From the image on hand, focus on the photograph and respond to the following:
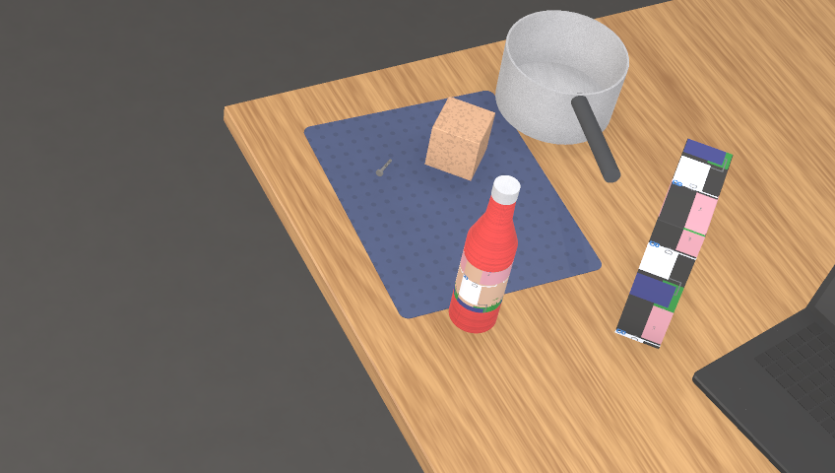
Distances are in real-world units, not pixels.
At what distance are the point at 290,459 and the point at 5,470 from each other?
49.0cm

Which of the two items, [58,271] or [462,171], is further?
[58,271]

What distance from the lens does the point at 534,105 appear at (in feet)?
7.03

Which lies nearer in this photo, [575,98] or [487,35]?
[575,98]

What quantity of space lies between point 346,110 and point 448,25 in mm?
1555

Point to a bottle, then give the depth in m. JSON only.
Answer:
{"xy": [486, 261], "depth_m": 1.844}

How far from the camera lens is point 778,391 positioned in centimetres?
193.5

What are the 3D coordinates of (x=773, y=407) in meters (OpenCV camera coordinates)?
(0.426, 0.204, 1.918)

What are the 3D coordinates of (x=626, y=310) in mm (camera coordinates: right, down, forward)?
(253, 90, 1941)

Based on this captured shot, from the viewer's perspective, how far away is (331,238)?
2012 mm

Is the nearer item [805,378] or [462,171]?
[805,378]

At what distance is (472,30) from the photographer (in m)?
3.68

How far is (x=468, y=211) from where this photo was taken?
2076mm

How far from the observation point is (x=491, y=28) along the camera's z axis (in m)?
3.70

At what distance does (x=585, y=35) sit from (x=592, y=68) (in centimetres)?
5.1

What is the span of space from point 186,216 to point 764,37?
4.196 ft

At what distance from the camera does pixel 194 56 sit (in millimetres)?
3492

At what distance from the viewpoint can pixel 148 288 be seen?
304.9 centimetres
